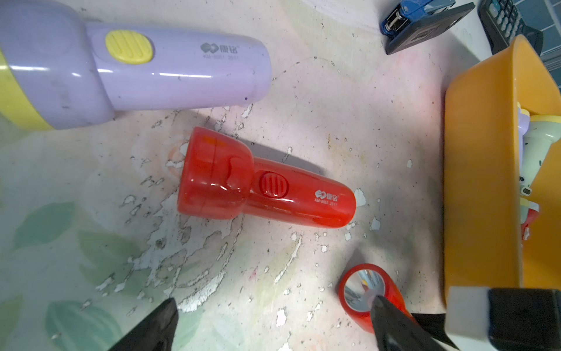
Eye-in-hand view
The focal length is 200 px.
1. Compared with the jaws, is the stapler on the left or the right?
A: right
B: left
A: right
2. To aim straight at the stapler, how far up or down in the tool frame should the gripper travel?
A: down 14.0 cm
B: up 14.0 cm
B: up 14.0 cm
3. Along the approach direction, how far is the stapler past the fingertips?
A: 85.9 cm
B: 40.2 cm
C: 8.8 cm
D: 18.9 cm
D: 18.9 cm
